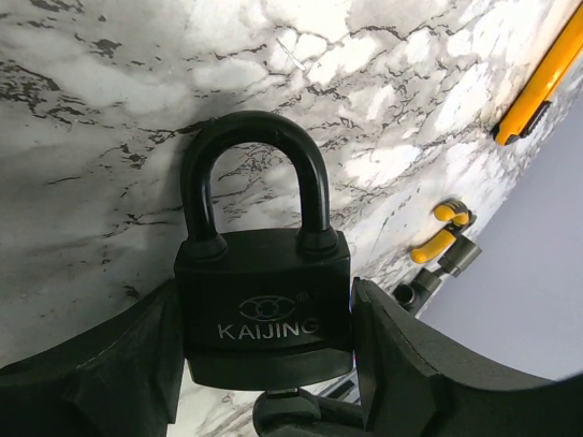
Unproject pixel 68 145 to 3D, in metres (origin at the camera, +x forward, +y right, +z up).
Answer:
(0.091, -0.049, 0.016)

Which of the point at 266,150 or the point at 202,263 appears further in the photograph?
the point at 266,150

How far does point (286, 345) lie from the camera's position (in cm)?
12.9

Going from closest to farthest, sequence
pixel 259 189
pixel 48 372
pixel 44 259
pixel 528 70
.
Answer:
pixel 48 372 → pixel 44 259 → pixel 259 189 → pixel 528 70

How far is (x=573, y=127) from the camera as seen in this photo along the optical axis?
554 mm

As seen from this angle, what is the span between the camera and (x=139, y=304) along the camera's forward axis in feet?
0.370

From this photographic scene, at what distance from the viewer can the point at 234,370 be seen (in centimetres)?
13.2

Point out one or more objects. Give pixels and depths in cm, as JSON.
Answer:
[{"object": "padlock", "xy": [263, 306], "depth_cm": 12.3}]

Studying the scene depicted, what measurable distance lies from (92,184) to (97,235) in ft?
0.055

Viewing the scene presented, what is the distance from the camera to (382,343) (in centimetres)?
9.4

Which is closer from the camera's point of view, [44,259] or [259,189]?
[44,259]

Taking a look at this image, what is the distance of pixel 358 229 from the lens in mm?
246

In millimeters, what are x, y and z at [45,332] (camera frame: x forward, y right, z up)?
(118, -70, -33)

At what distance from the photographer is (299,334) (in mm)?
128

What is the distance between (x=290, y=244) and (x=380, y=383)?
0.050m

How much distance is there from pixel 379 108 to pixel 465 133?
0.132 meters

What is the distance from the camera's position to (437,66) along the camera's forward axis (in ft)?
0.645

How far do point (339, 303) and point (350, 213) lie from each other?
10.2 centimetres
